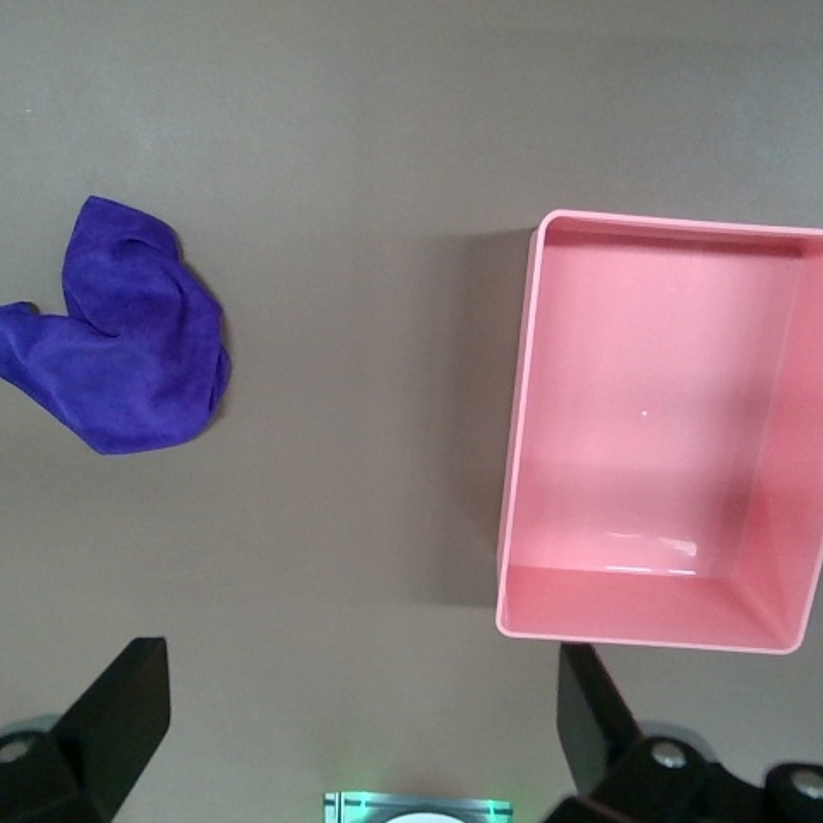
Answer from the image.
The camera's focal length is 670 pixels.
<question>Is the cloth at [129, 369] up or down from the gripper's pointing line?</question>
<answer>up</answer>
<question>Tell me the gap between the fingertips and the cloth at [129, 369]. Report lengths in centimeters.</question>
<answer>44</answer>
